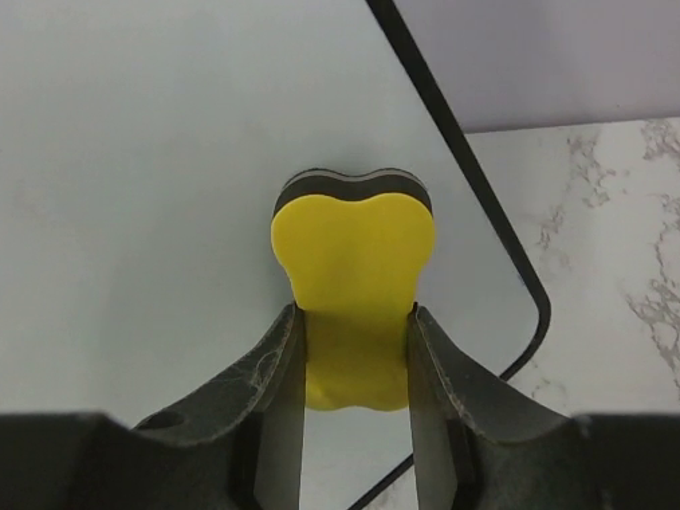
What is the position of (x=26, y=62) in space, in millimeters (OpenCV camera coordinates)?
(-71, -44, 121)

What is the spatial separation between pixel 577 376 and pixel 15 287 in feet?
0.709

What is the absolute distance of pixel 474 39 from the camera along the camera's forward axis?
231 millimetres

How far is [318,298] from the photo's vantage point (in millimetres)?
130

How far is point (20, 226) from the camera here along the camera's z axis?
139 millimetres

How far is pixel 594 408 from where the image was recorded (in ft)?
0.729

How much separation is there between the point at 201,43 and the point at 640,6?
177 millimetres

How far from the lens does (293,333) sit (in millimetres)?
120

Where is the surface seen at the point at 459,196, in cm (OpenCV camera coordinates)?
(3.5, -1.7, 15.4)

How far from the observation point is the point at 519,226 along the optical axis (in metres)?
0.264

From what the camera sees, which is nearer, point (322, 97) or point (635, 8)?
point (322, 97)

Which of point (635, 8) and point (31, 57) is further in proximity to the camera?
point (635, 8)

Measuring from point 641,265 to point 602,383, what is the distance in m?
0.059

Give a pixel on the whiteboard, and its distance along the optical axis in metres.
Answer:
(99,124), 0.131 metres

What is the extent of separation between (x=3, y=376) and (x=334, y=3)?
139 millimetres

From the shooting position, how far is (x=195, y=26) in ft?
0.404

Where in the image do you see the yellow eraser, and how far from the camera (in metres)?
(354, 238), 0.122 metres

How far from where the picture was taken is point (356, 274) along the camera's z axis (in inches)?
4.99

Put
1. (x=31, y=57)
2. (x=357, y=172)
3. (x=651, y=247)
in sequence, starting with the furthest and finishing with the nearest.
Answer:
(x=651, y=247), (x=357, y=172), (x=31, y=57)
